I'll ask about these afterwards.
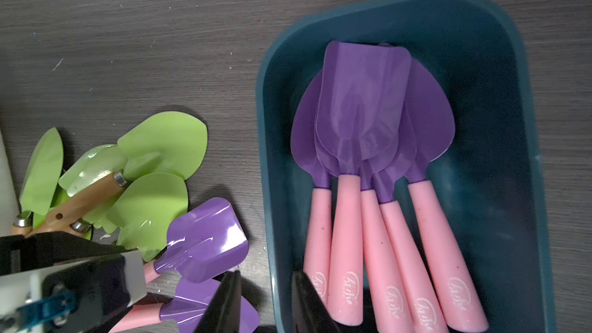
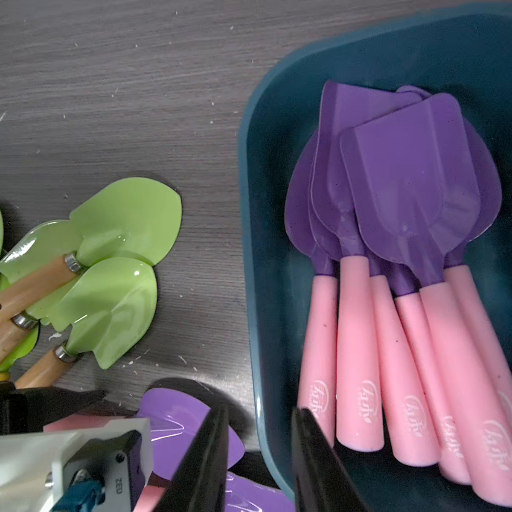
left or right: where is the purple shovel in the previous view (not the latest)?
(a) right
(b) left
a
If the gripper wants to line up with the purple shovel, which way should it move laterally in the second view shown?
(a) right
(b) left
a
